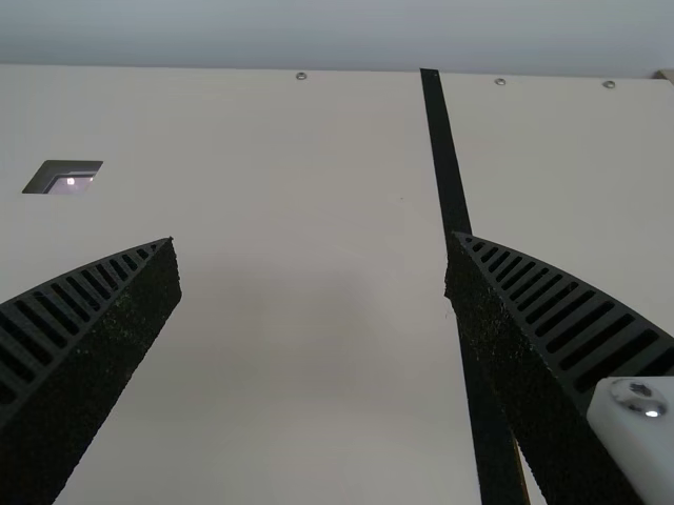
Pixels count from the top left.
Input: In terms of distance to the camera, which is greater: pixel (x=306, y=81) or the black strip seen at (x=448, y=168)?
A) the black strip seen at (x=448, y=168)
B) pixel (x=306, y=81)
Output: B
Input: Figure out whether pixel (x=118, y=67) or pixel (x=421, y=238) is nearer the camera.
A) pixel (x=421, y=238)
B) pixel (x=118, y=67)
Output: A
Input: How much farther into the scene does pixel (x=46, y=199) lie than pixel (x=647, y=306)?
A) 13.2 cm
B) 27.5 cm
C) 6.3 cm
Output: C
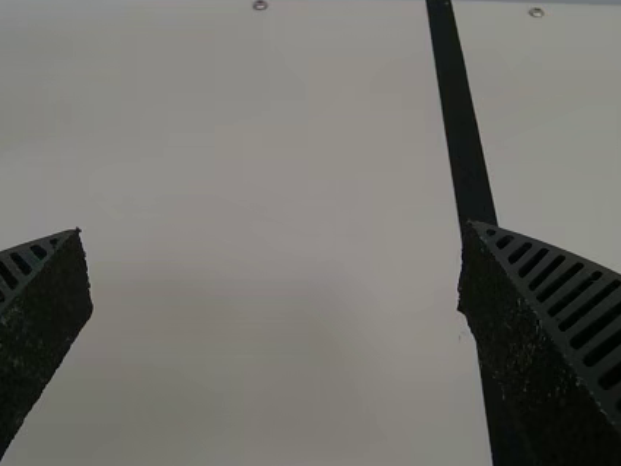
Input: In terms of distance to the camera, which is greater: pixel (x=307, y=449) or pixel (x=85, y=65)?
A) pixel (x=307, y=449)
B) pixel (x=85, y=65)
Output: B
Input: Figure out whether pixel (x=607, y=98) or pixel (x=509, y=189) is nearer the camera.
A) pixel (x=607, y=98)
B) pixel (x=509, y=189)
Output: B
